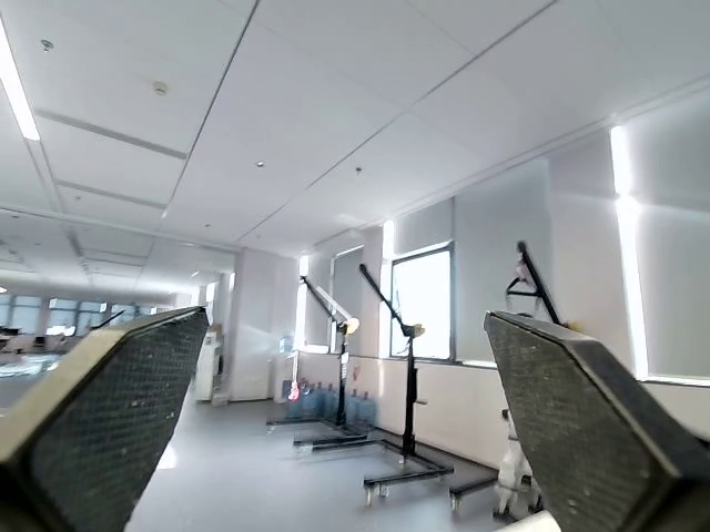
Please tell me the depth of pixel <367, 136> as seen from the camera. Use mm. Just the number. 2490
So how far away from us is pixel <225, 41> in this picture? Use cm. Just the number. 179.3
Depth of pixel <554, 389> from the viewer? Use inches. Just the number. 2.5
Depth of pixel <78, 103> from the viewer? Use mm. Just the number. 2307
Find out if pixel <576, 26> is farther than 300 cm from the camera nope
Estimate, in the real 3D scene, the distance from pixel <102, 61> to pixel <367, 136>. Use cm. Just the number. 167.8
